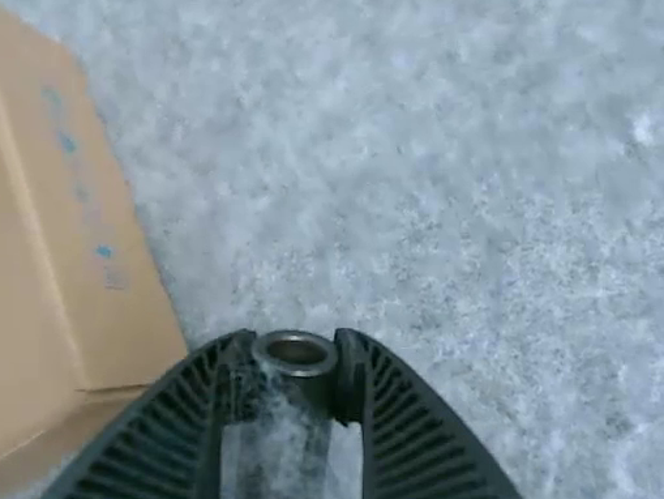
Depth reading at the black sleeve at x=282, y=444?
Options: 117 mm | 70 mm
117 mm
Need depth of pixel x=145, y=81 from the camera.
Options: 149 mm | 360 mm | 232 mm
232 mm
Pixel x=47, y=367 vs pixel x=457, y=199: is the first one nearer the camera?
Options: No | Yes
No
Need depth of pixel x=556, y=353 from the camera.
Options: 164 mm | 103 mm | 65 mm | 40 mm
164 mm
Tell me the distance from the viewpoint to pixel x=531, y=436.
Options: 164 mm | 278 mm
164 mm
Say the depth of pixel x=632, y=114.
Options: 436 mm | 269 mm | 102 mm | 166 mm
166 mm
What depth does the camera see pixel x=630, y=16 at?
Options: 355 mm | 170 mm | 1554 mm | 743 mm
170 mm
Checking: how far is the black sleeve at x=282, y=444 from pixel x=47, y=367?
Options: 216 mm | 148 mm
148 mm
